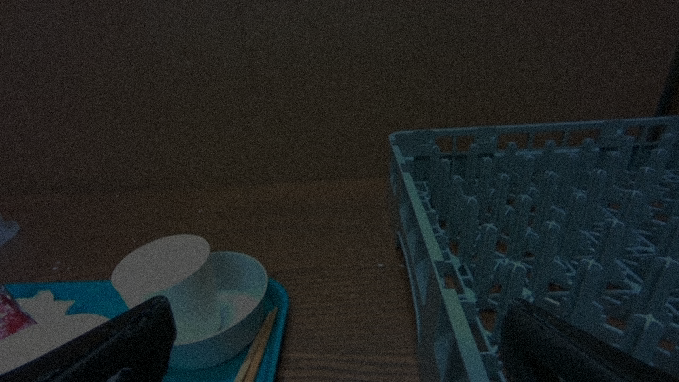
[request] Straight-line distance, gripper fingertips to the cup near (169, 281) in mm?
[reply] 216
